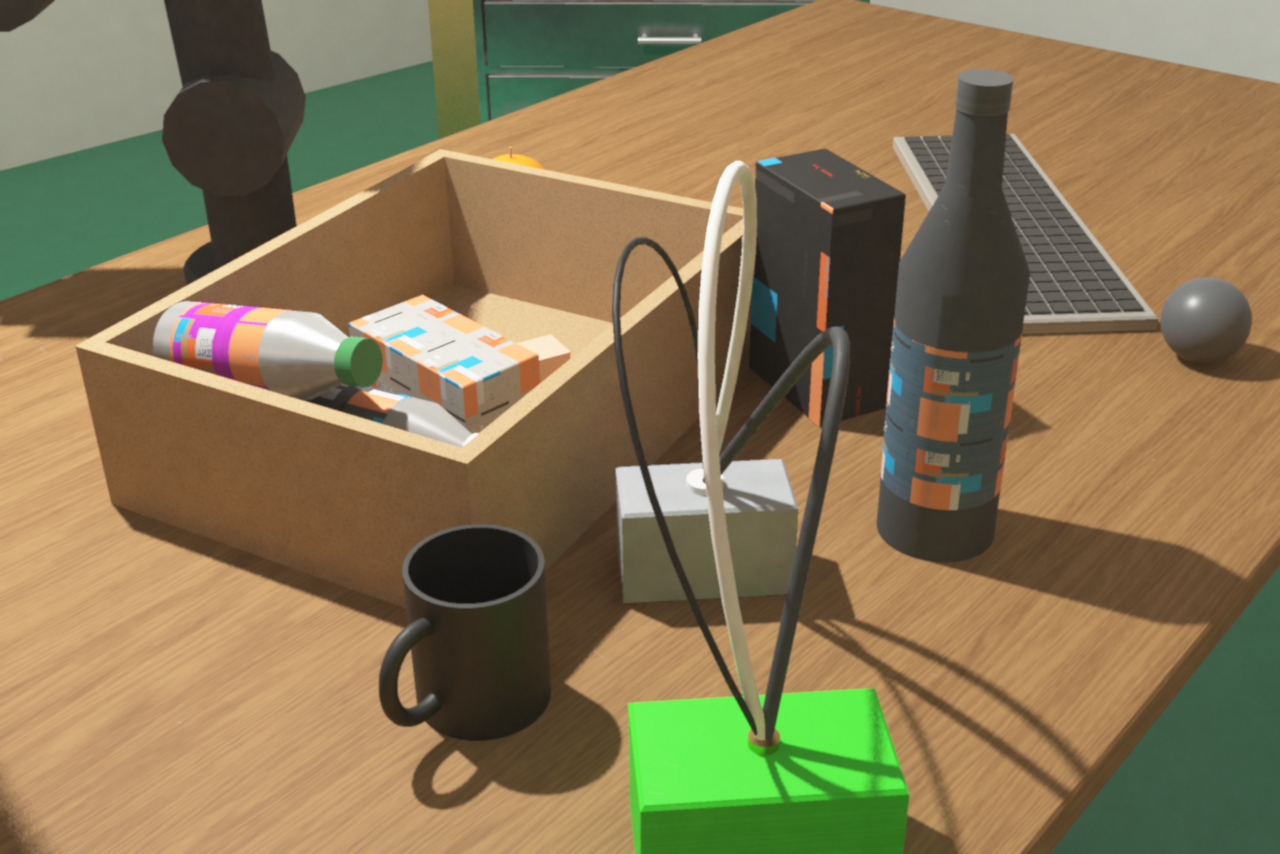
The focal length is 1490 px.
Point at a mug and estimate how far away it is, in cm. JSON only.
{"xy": [472, 645], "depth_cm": 77.2}
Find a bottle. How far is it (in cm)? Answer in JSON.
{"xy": [266, 348], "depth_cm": 91.6}
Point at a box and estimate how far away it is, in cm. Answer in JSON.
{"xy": [825, 276], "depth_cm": 102.8}
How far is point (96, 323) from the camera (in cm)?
124.2
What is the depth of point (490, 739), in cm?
80.6
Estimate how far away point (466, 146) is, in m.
1.597
